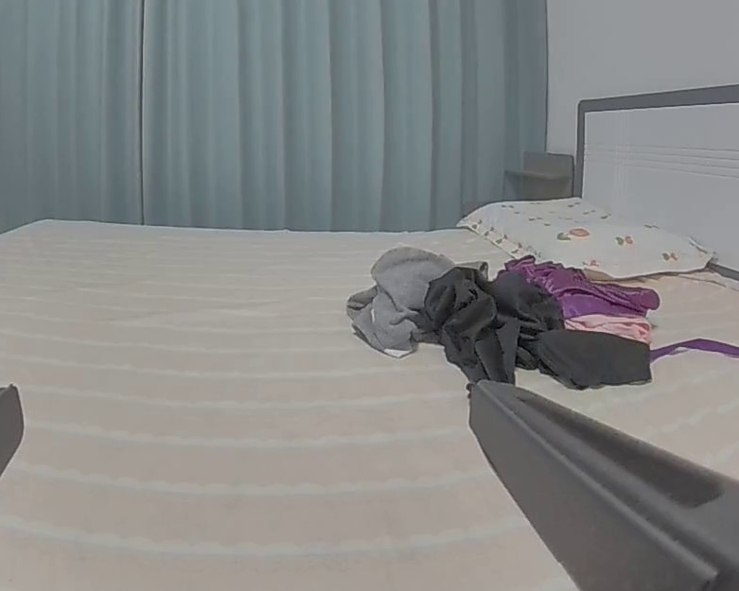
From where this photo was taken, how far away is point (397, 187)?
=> 196.3 cm
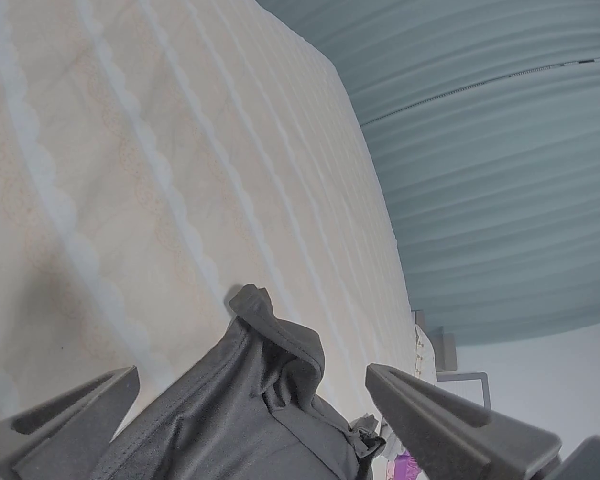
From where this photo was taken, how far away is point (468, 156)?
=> 122.6 cm
